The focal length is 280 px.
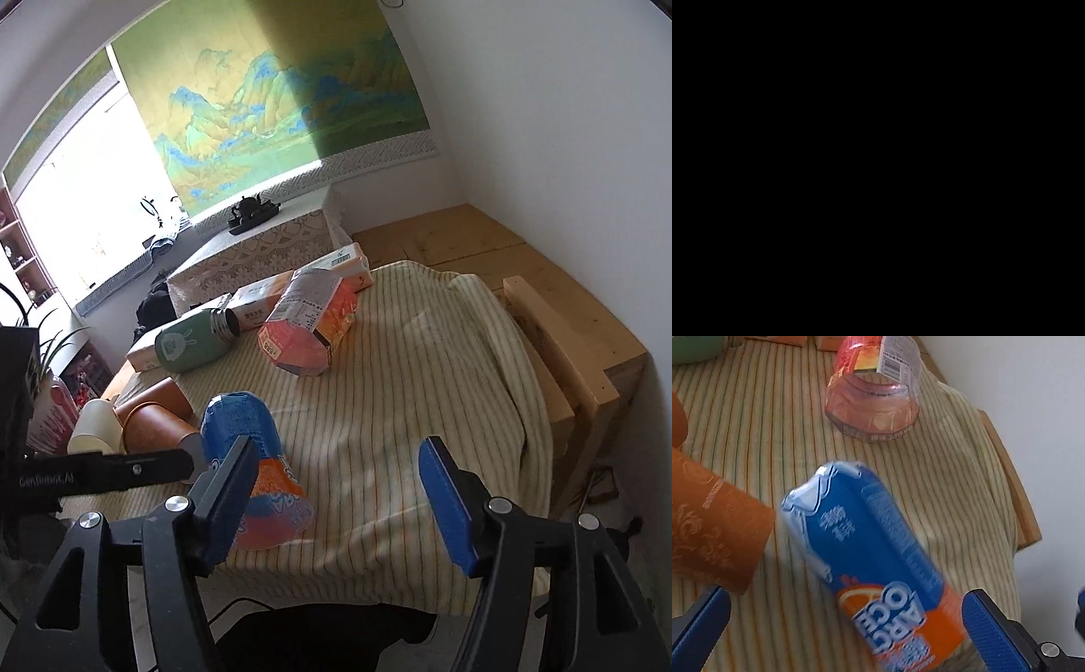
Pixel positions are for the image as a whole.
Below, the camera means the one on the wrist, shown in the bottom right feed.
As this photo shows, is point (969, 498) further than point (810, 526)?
Yes

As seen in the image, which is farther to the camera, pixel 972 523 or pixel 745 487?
pixel 972 523

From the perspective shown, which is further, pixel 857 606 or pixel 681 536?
pixel 857 606

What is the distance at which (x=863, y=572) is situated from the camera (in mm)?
138

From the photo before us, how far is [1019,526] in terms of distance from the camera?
1.161 ft

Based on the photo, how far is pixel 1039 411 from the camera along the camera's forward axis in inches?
28.57

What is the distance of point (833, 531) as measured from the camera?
13.9cm

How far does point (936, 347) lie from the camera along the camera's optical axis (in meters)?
1.099

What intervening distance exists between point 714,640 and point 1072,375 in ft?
2.991

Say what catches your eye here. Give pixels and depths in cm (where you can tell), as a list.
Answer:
- pink clear cup (873,395)
- striped tablecloth (764,431): 21.2 cm

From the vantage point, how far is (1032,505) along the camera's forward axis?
774mm

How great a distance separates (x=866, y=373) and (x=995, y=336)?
915 millimetres

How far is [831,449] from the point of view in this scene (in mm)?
235

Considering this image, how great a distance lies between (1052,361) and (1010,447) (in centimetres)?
32.5

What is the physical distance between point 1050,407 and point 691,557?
2.938 feet

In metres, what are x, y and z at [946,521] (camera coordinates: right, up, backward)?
(0.062, -0.016, -0.249)

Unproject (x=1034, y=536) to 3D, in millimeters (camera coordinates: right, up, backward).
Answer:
(228, -45, -362)

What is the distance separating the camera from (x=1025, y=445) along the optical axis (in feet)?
2.581
